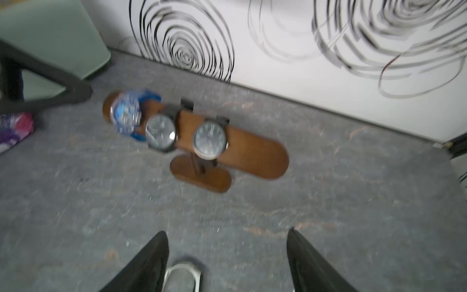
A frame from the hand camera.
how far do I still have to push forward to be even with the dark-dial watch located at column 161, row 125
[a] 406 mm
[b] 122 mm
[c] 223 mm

b

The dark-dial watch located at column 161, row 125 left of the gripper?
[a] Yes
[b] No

a

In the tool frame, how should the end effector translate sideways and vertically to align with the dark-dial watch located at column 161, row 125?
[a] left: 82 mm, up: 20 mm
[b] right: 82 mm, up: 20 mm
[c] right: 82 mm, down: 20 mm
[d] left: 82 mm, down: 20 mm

a

